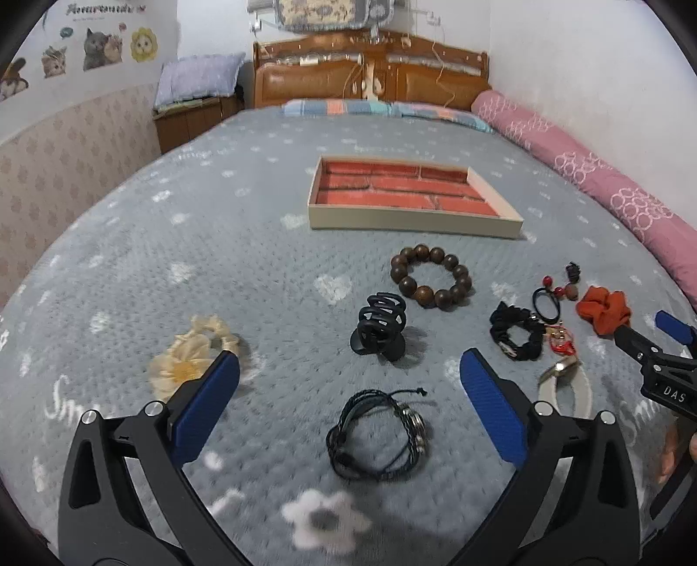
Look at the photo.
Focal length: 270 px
Can you tell me which is farther away, the spot at (319, 68) or the spot at (522, 185)?

The spot at (319, 68)

Estimate the distance between the camera and the spot at (159, 250).

Roughly 315 mm

What's the z-distance of the spot at (563, 367) from the camera?

Roughly 165 mm

Now determine: the spot at (459, 274) or the spot at (416, 386), which is farther from the camera?

The spot at (459, 274)

the spot at (288, 279) further than 700 mm from cam
True or false?

False

